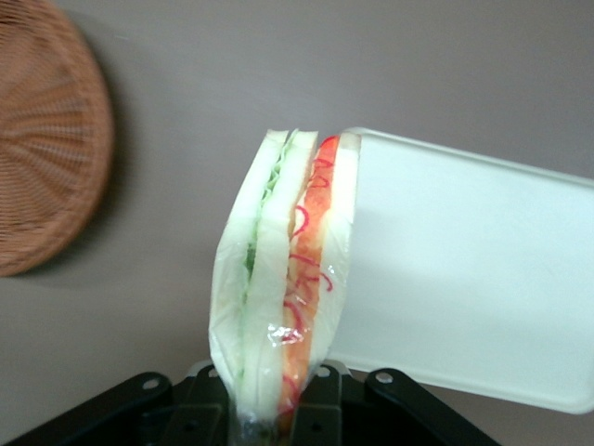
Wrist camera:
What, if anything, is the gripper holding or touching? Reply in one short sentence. The gripper is holding a sandwich wrapped in clear plastic.
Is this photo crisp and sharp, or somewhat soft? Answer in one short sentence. The photo is somewhat soft and slightly blurry.
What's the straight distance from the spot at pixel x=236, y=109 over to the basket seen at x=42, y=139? 8.0 inches
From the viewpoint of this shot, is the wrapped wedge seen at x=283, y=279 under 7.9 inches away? Yes
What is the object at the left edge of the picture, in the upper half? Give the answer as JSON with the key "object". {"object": "round brown wicker basket"}
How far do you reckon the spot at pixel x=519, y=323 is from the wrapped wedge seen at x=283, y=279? 16.1 inches
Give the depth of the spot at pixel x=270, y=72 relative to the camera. 15.0 inches
